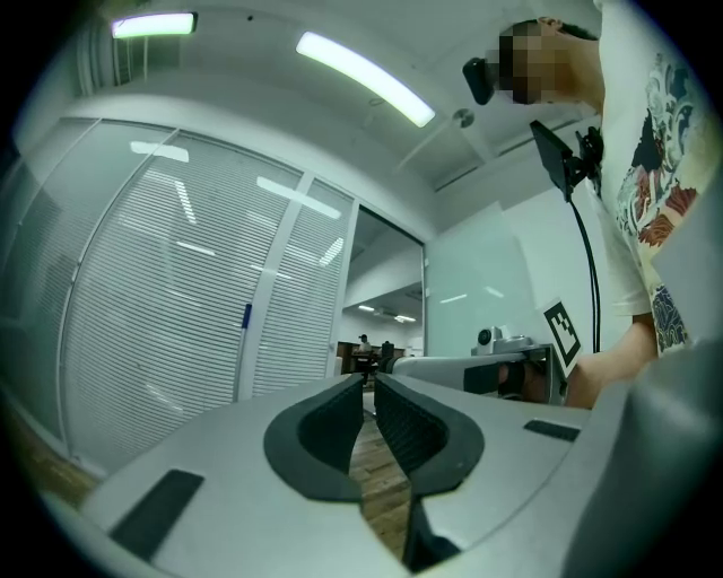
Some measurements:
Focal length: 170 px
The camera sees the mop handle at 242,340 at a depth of 75 centimeters.
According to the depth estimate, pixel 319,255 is 112 centimeters from the camera.
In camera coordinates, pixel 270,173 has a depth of 103 centimeters.
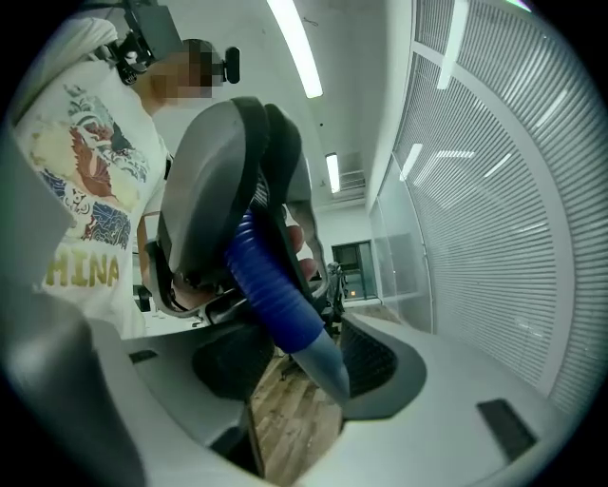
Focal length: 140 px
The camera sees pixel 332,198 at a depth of 414 centimeters.
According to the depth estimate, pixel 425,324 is 128 centimeters from the camera.
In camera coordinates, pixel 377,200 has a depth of 272 centimeters.
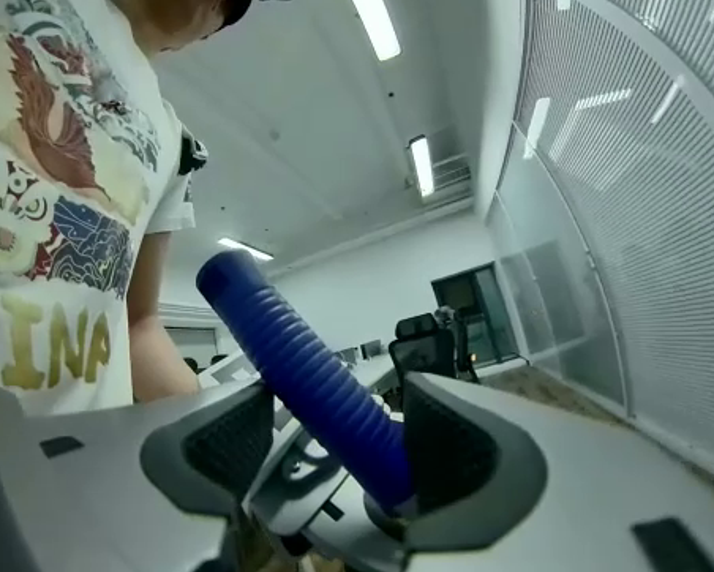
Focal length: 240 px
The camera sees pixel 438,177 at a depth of 351 centimeters.
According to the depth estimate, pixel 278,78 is 186 centimeters from the camera.
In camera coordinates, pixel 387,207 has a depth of 442 centimeters.
